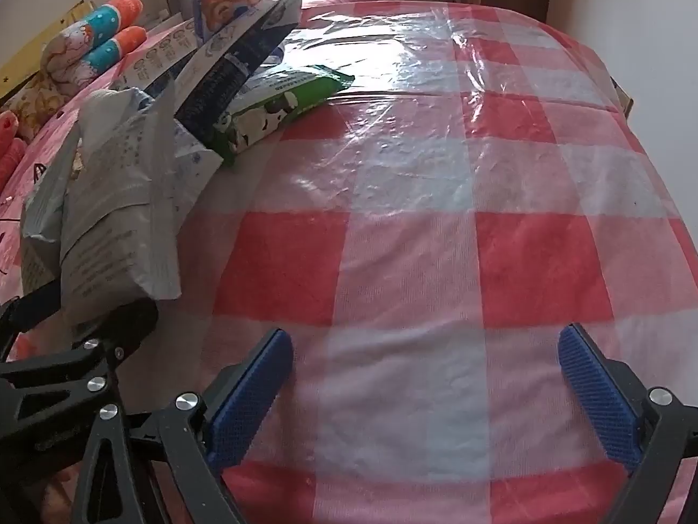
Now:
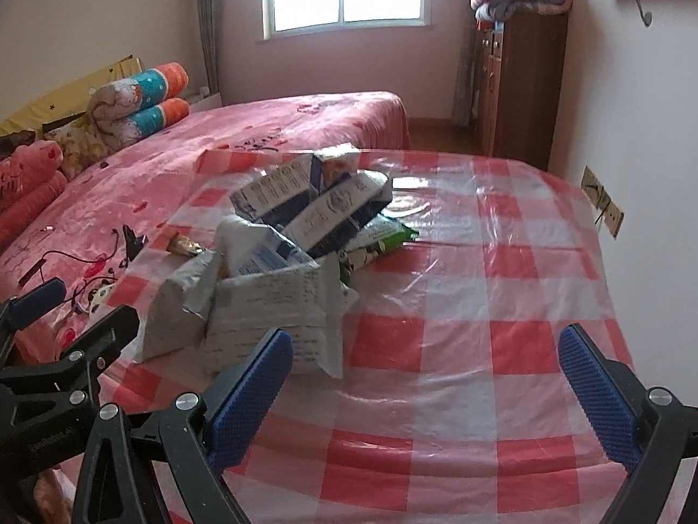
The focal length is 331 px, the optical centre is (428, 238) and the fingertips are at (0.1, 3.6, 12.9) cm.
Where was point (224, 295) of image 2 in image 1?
[67, 201]
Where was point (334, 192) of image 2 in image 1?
[218, 34]
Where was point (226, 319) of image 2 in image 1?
[65, 236]
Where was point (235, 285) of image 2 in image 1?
[77, 181]
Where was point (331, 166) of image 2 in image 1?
out of view
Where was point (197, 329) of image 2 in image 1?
[52, 263]
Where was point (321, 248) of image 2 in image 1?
[195, 114]
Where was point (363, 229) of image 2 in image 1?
[259, 76]
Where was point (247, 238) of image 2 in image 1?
[108, 112]
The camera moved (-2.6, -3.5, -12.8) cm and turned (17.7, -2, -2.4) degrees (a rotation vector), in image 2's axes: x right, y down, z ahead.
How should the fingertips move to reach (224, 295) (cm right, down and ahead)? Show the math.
Match in image 1: (67, 201)
Lens distortion: too large to triangulate
Estimated depth ≈ 23.3 cm
Right of the camera ≈ -16.9 cm
Down from the camera ≈ 4.8 cm
Offset = (right, down, depth) − fingertips = (-16.9, 4.8, 23.3) − (0.1, 3.6, 12.9) = (-17.0, 1.2, 10.4) cm
Between the fingers? no
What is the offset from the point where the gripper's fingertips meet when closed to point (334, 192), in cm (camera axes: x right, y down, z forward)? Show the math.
Match in image 1: (218, 34)
Lens distortion: too large to triangulate
Estimated depth ≈ 31.6 cm
Right of the camera ≈ -9.4 cm
Down from the camera ≈ -4.5 cm
Offset = (right, down, depth) − fingertips = (-9.4, -4.5, 31.6) − (0.1, 3.6, 12.9) = (-9.5, -8.1, 18.7) cm
Between the fingers? no
